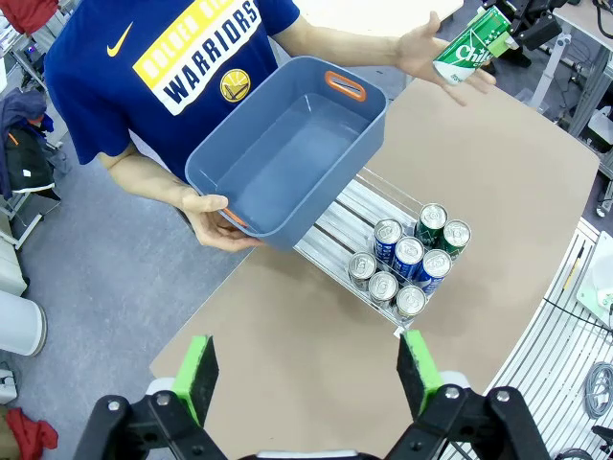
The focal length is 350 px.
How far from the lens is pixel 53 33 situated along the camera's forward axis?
1852 mm

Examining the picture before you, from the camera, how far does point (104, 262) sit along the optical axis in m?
1.904

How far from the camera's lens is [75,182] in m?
2.238

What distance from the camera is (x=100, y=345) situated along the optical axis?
1686 millimetres

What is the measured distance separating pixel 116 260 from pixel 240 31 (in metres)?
1.783

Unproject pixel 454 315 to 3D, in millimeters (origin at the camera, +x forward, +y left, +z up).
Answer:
(661, -306, -173)

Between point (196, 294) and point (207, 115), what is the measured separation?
4.263ft

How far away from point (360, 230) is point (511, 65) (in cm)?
222.4

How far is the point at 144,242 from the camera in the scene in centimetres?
191.1

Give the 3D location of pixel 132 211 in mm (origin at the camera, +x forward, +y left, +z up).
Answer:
(2018, 1122, 136)

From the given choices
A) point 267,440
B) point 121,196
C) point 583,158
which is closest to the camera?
point 267,440

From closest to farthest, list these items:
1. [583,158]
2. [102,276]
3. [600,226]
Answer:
[583,158]
[600,226]
[102,276]

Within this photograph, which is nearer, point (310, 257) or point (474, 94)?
point (310, 257)

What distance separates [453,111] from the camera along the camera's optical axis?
2.769ft

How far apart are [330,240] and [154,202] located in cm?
161.8

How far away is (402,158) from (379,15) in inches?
25.53

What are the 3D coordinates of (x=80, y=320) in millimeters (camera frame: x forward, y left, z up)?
(1765, 1403, -544)

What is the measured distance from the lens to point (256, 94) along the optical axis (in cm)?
53.7

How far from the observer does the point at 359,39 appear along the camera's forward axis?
57.9cm

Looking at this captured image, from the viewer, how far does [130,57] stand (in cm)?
45.7

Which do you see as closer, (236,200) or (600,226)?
(236,200)

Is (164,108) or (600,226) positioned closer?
(164,108)

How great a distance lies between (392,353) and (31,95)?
8.688 feet
